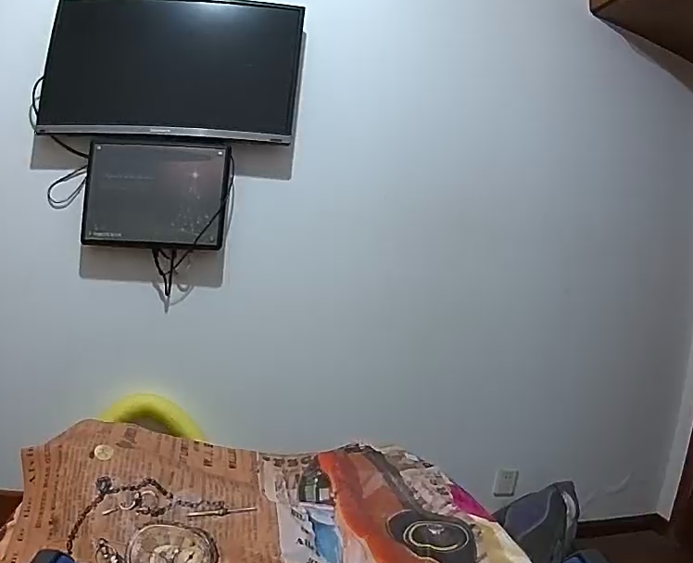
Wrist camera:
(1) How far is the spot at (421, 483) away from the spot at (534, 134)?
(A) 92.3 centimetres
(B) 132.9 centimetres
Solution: (B)
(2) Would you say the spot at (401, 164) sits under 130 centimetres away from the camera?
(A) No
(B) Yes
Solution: (A)
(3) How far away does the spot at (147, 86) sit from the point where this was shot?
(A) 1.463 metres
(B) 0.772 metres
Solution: (A)
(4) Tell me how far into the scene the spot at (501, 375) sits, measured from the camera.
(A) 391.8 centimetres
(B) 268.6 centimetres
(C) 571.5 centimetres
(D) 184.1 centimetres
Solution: (D)
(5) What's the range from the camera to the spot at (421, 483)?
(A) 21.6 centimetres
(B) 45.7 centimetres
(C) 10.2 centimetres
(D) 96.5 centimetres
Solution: (D)
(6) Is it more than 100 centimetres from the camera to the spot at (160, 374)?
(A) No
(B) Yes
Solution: (B)
